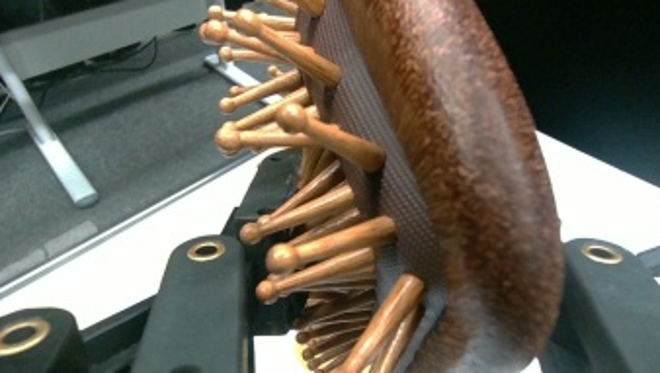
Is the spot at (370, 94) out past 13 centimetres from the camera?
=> no
